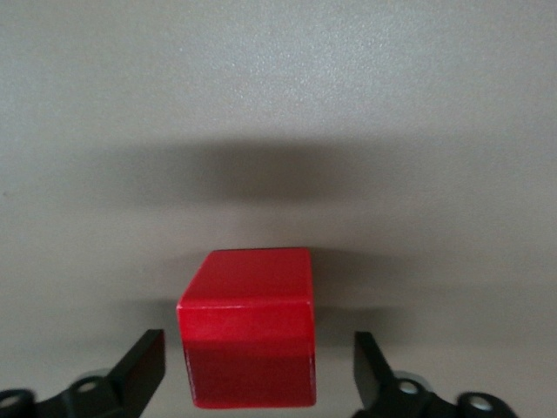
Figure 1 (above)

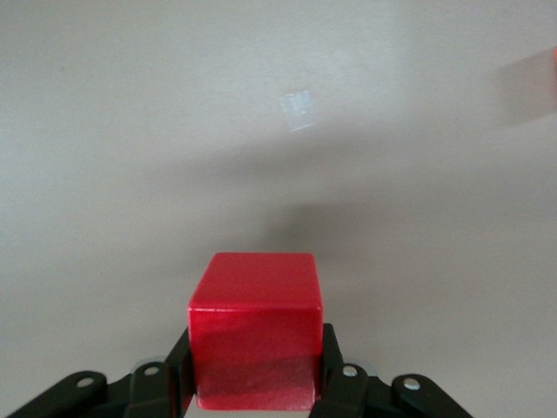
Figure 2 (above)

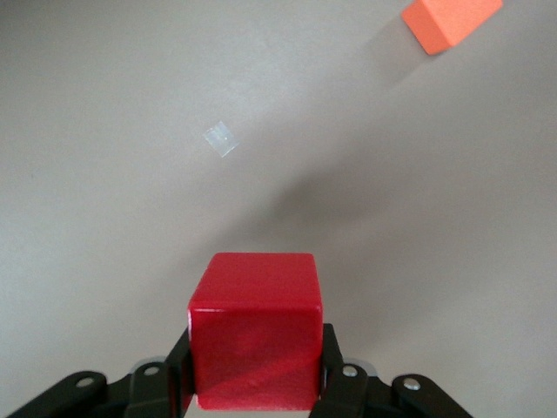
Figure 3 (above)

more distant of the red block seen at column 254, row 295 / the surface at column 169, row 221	the surface at column 169, row 221
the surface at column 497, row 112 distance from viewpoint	35 centimeters
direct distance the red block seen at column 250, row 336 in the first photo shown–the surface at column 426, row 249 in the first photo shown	9 centimeters
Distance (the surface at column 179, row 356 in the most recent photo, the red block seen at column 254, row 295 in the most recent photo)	4 centimeters
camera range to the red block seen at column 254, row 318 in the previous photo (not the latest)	13 centimeters
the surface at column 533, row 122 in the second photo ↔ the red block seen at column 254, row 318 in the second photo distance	30 centimeters
